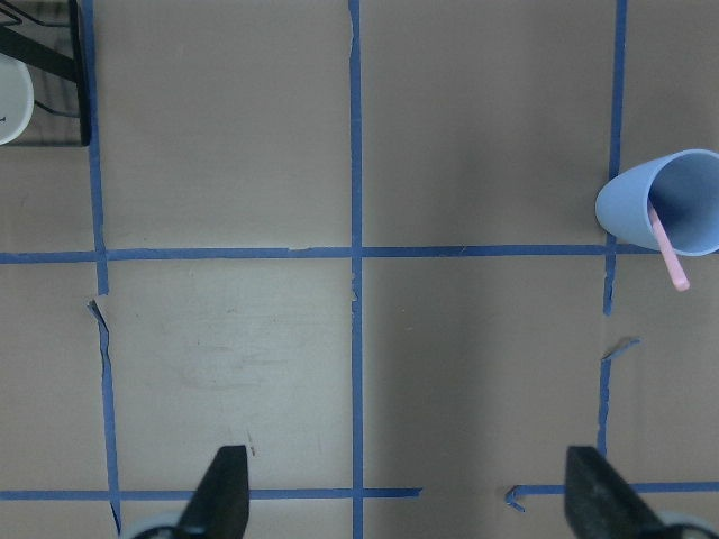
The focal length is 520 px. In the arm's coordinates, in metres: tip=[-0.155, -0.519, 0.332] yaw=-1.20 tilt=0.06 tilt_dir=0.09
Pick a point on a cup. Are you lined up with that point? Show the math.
Cup: at (680, 182)
Going straight down, the gripper lands at: (372, 313)
Offset right in the picture ≈ 0.259 m
Offset up in the picture ≈ 0.113 m
Picture right, in the arm's axes = (cos(yaw), sin(yaw)) = (cos(-1.20), sin(-1.20)) = (0.362, -0.932)
Picture up, in the arm's axes = (-sin(yaw), cos(yaw)) = (0.932, 0.362)
Move = offset right × picture right + offset up × picture up = 0.259 × (0.362, -0.932) + 0.113 × (0.932, 0.362) = (0.199, -0.200) m
Goal = tip + move = (-0.155, -0.519) + (0.199, -0.200) = (0.044, -0.719) m
Distance to move = √(0.199² + (-0.200)²) = 0.282 m
Lined up (within 0.02 m)? 0.282 ≥ 0.02, so no
